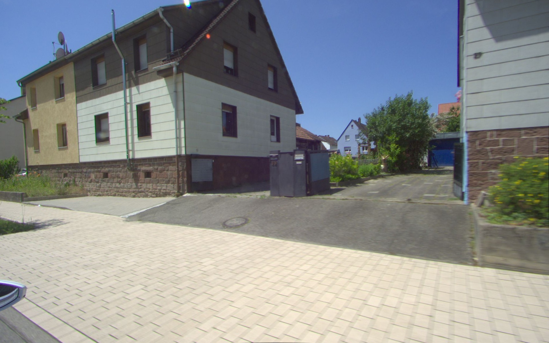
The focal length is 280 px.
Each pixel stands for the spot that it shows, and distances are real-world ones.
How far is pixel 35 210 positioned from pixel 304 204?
35.1ft

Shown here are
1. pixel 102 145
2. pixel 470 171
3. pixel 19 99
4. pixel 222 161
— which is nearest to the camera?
pixel 470 171

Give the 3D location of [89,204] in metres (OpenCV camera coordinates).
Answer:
(-7.62, 1.11, 11.53)

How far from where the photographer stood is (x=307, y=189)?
8599 millimetres

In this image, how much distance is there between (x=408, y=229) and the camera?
215 inches

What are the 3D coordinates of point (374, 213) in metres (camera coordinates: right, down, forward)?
(2.29, 0.82, 6.44)

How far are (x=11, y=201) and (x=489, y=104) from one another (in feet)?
66.2

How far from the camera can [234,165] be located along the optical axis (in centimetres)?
1361

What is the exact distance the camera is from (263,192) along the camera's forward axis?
1102 cm

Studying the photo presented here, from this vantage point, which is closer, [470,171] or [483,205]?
[483,205]

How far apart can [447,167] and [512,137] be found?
1851 cm

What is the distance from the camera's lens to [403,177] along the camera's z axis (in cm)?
1387

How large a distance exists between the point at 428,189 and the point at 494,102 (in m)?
3.59

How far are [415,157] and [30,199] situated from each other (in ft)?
73.7

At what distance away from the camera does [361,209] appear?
680 cm

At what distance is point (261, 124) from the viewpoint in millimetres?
15355

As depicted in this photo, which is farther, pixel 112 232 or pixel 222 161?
pixel 222 161

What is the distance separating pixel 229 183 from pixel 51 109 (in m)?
13.9

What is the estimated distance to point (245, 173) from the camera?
1428 cm

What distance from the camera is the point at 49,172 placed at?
18896 millimetres

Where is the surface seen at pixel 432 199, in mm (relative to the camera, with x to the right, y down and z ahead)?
(4111, 570, 7319)

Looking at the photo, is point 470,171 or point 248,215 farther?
point 248,215

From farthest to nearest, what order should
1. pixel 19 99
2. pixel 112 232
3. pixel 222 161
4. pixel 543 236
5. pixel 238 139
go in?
pixel 19 99, pixel 238 139, pixel 222 161, pixel 112 232, pixel 543 236
